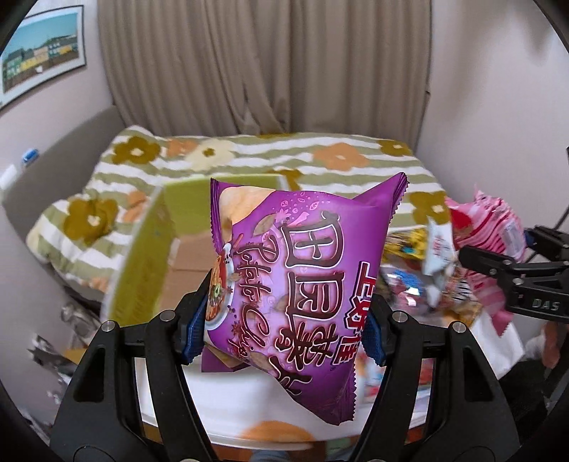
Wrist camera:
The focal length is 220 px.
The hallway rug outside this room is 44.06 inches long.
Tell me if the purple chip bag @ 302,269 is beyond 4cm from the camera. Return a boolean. True
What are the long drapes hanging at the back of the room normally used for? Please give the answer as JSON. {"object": "curtains", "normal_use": "covering a window to block light and give privacy"}
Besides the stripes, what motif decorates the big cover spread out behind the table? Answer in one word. Flowers
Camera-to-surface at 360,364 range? 24.6cm
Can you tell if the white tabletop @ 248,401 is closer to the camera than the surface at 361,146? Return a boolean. True
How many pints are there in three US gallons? There are 24 US pints in three US gallons.
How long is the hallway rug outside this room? The hallway rug is 44.06 inches long.
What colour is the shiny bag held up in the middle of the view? The shiny bag is purple.
